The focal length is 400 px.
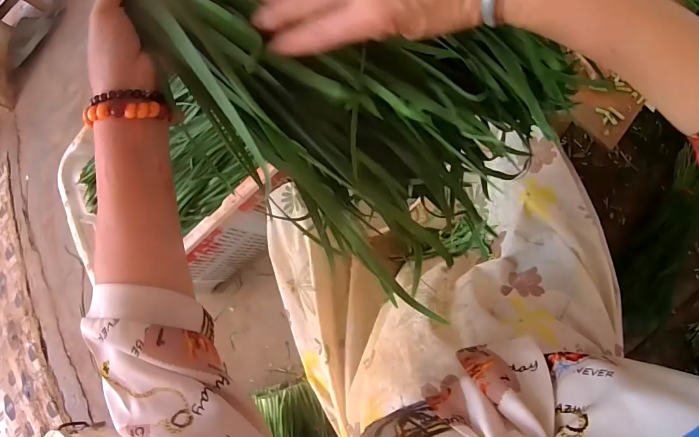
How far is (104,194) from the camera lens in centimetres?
20.7

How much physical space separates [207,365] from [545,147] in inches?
18.02

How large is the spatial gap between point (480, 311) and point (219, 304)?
857 millimetres

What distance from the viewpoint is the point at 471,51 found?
9.42 inches

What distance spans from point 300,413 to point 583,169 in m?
0.91

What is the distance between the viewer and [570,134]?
2.819 feet

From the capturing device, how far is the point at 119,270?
0.21 metres

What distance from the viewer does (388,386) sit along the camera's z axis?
35.4 cm

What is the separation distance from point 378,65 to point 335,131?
54 mm

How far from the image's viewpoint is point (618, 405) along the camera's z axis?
0.15 m

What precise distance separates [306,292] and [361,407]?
6.77 inches

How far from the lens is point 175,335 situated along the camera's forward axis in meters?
0.21

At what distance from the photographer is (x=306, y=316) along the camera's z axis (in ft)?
1.63

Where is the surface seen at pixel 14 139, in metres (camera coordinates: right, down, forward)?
(-1.883, -0.491, 1.619)

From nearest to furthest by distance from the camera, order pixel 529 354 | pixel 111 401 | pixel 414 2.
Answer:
pixel 414 2 < pixel 111 401 < pixel 529 354

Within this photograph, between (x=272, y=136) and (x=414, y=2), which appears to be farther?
(x=272, y=136)

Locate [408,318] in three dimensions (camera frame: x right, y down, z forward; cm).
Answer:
(6.1, 10.3, 39.9)

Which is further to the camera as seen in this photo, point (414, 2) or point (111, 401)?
point (111, 401)

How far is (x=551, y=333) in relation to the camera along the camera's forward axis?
303mm

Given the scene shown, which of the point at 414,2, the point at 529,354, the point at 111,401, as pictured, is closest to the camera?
the point at 414,2

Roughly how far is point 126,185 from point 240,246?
711 mm

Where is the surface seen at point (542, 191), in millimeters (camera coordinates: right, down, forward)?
(221, -33, 419)
